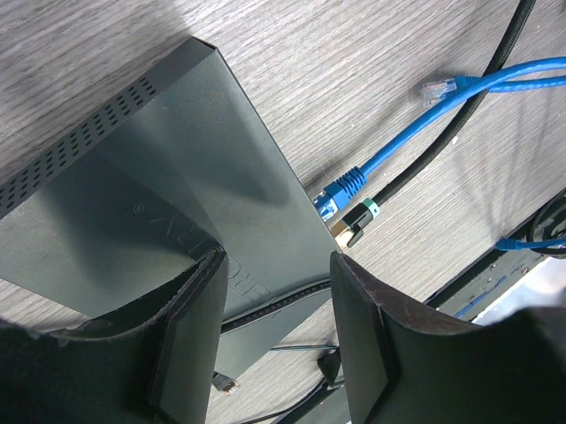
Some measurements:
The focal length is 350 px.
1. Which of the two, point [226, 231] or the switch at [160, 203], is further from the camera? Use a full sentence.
In terms of distance to the camera, between point [226, 231] and the switch at [160, 203] the larger belongs to point [226, 231].
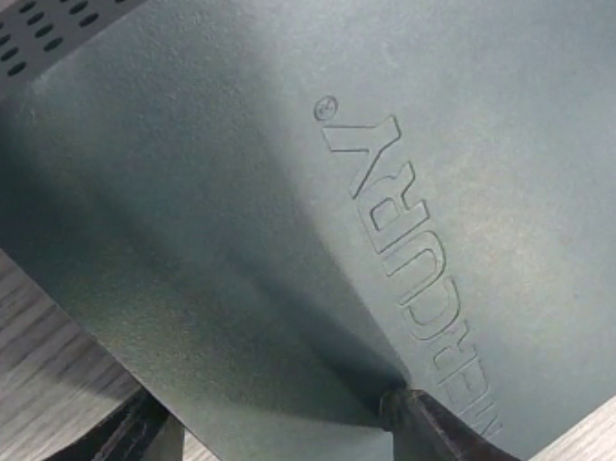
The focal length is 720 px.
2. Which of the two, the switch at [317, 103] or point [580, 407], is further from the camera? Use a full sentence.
In terms of distance to the camera, between the switch at [317, 103] and point [580, 407] the larger belongs to point [580, 407].
